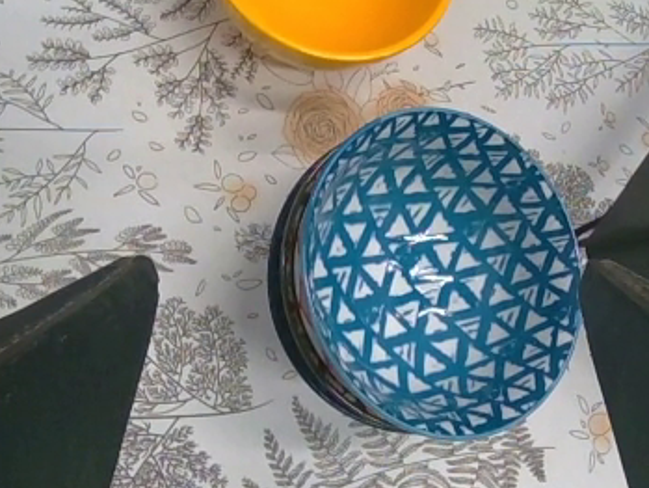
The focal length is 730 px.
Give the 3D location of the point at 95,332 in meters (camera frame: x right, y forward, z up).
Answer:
(-0.037, 0.124, -0.014)

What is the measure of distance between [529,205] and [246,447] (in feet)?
0.51

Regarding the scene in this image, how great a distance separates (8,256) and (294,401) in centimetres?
13.2

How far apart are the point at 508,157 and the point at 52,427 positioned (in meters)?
0.21

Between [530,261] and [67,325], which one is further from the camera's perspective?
[530,261]

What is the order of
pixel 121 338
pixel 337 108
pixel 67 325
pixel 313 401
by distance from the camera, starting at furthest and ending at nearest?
pixel 337 108
pixel 313 401
pixel 121 338
pixel 67 325

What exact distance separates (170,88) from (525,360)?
0.19 meters

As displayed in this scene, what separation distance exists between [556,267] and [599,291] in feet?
0.49

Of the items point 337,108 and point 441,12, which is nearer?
point 441,12

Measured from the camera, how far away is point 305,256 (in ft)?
0.76

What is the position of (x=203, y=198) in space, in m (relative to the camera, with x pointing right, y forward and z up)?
(-0.053, 0.325, 0.020)

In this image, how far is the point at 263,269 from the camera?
327 mm

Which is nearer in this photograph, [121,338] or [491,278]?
[121,338]

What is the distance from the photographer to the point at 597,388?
36.0 cm

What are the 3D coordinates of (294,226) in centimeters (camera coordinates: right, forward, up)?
(-1.0, 24.6, 0.6)

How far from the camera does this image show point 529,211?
0.943 ft

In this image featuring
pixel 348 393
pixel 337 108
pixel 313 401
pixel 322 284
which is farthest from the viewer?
pixel 337 108

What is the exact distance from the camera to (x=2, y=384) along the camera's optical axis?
0.10m

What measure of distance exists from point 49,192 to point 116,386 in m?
0.20

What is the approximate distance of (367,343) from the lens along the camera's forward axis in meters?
0.28

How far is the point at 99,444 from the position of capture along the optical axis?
0.13 metres

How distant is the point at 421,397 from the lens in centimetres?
27.4

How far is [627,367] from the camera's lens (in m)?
0.12
